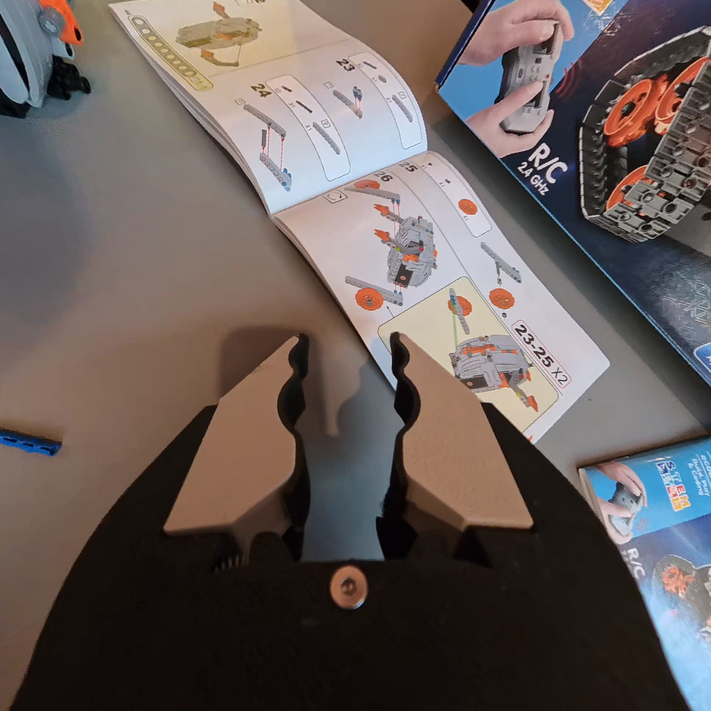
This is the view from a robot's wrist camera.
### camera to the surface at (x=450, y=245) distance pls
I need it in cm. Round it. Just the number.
20

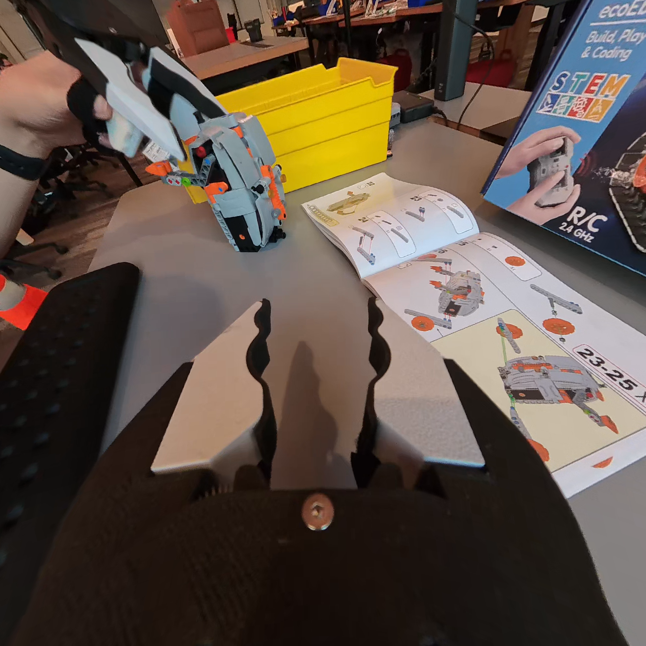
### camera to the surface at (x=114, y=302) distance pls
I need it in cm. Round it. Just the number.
27

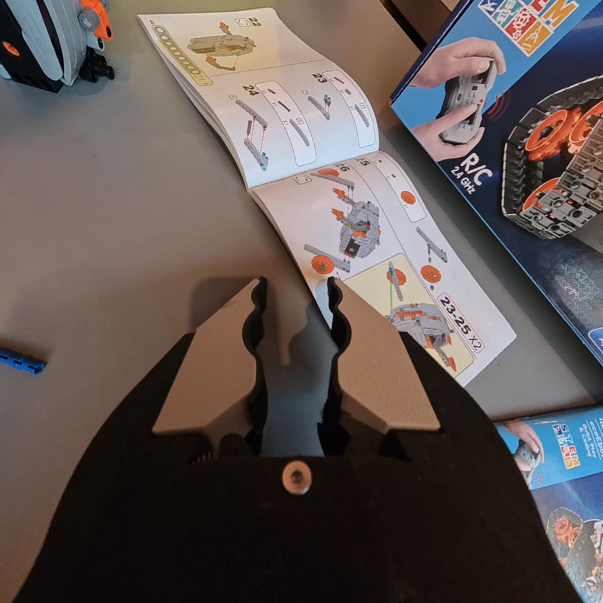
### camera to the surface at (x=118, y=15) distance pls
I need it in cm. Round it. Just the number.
20

